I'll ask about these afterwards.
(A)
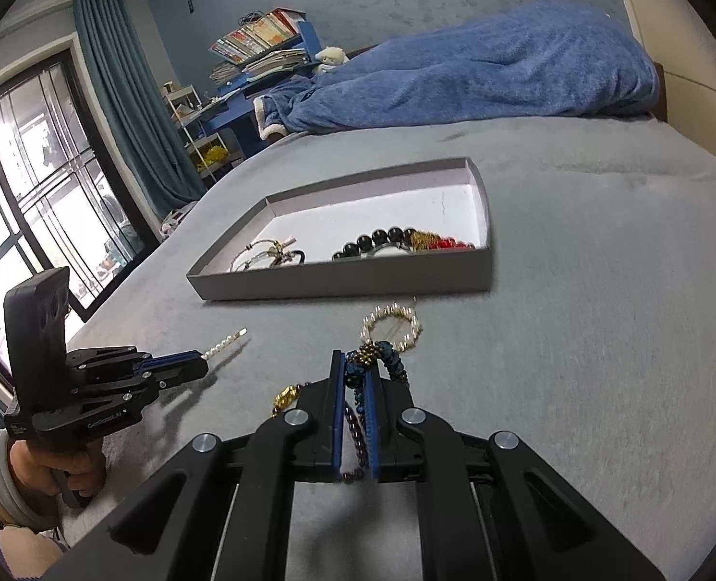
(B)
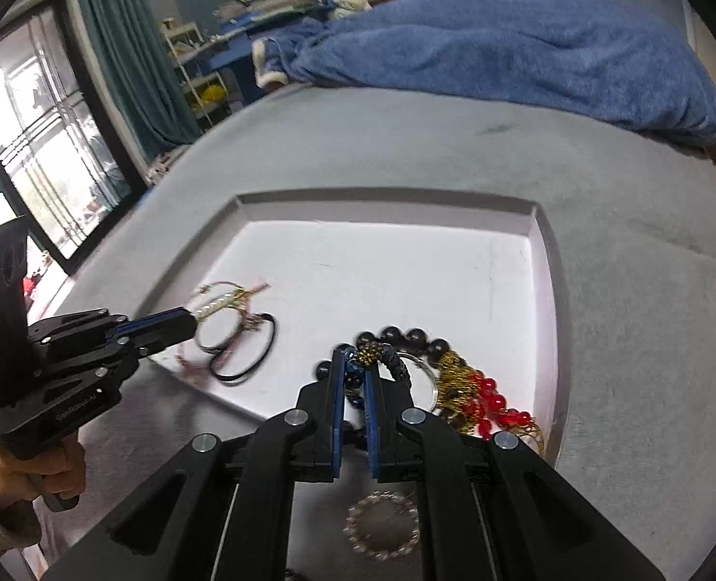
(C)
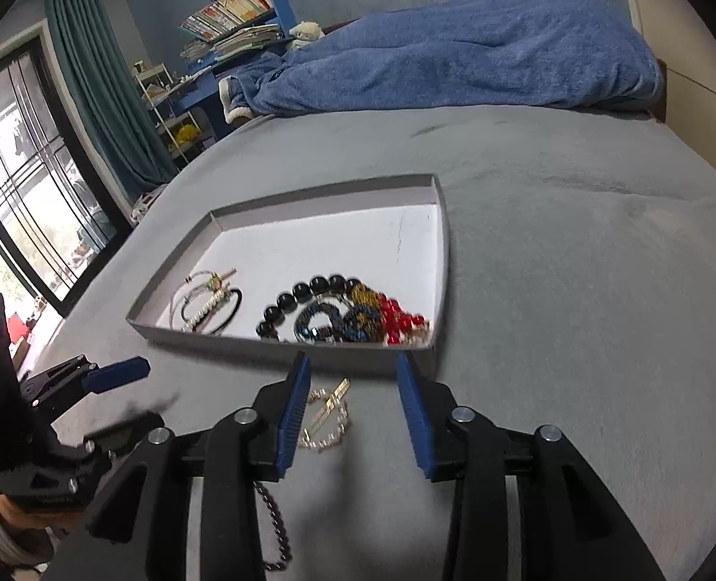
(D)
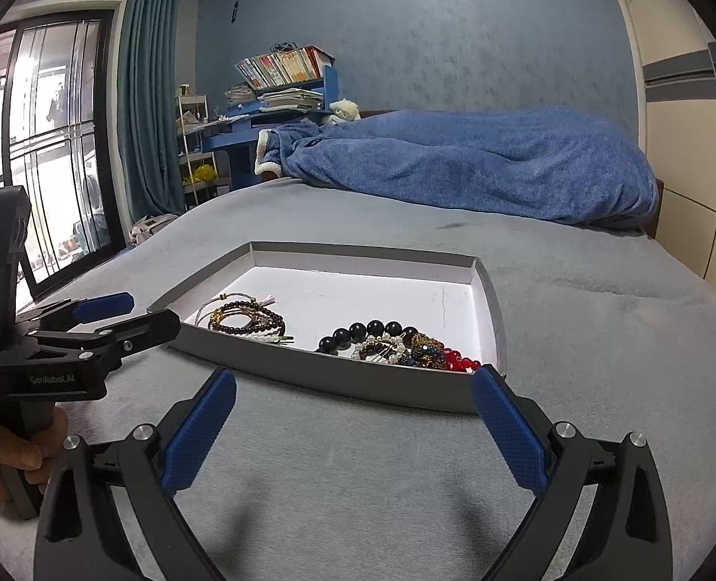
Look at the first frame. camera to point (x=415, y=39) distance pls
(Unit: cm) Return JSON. {"answer_cm": 79.6}
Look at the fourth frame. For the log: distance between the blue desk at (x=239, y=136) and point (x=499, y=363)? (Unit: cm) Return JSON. {"answer_cm": 166.4}
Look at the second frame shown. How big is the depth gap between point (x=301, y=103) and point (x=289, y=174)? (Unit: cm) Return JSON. {"answer_cm": 29.1}
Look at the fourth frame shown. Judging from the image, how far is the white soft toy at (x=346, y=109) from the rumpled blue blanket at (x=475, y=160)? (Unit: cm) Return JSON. {"answer_cm": 98.2}
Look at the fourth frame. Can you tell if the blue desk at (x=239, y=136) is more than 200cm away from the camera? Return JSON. {"answer": false}
